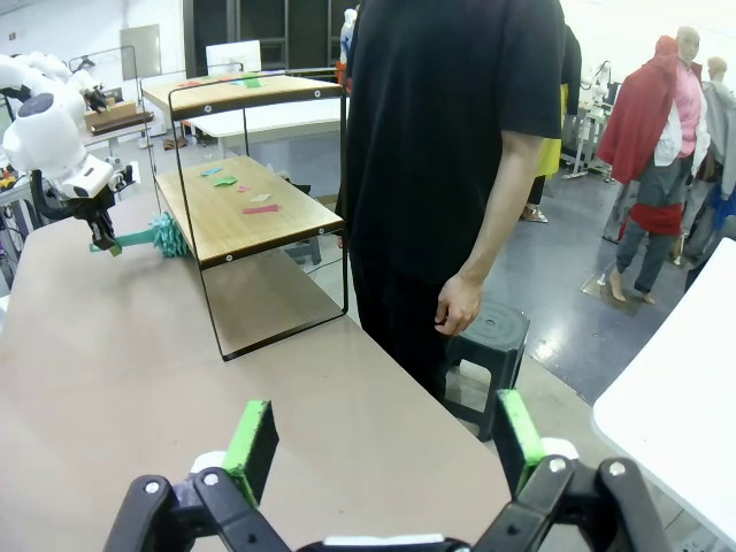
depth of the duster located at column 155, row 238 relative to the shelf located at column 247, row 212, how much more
18.4 centimetres
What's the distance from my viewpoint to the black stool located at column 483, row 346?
126.2 centimetres
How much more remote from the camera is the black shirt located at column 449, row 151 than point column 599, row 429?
16.3 centimetres
